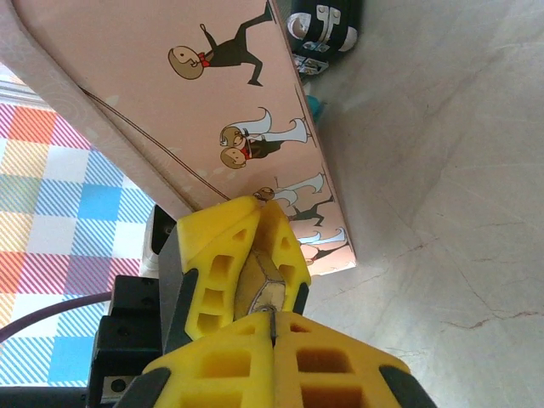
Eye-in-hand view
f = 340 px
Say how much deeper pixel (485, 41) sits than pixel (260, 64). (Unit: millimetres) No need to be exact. 51
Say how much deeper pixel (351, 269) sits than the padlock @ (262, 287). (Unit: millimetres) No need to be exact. 149
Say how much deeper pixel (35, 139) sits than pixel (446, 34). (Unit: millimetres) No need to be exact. 593
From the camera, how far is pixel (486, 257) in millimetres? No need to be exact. 163
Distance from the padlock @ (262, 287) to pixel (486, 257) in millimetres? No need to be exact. 117
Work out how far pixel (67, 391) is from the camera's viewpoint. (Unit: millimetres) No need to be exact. 187
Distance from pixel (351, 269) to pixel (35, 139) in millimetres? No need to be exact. 843
